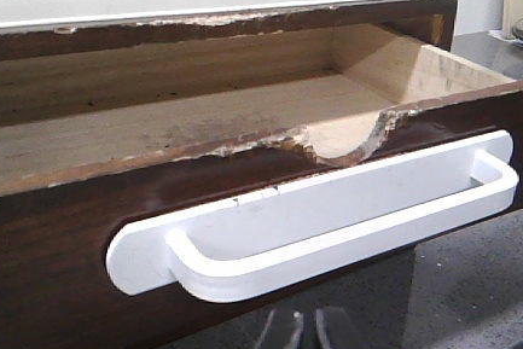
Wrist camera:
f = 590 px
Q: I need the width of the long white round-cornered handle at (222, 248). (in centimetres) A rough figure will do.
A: 4
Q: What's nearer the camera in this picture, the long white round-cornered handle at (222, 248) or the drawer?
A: long white round-cornered handle
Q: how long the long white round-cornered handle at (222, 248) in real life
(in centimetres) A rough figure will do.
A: 18
